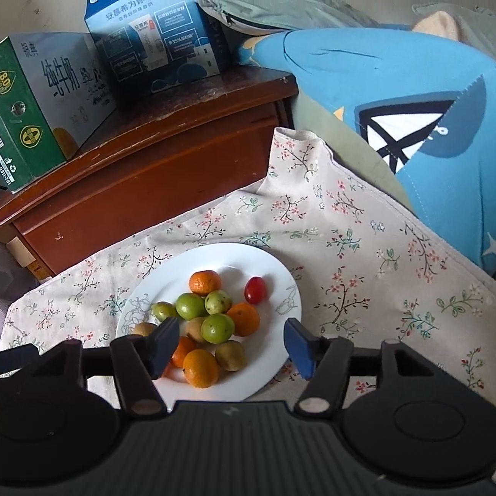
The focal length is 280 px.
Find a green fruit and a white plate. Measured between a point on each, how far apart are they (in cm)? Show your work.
Green fruit: at (218, 327), depth ≈ 23.8 cm
White plate: at (237, 262), depth ≈ 33.0 cm
Difference in the image plane ≈ 5.7 cm
Depth difference = 33.0 - 23.8 = 9.2 cm
Distance = sqrt(difference in the image plane^2 + depth difference^2) = sqrt(5.7^2 + 9.2^2) = 10.8 cm
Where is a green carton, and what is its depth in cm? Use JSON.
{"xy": [35, 97], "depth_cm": 24.1}
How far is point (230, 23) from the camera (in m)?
0.337
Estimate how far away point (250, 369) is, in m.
0.237
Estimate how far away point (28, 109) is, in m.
0.245
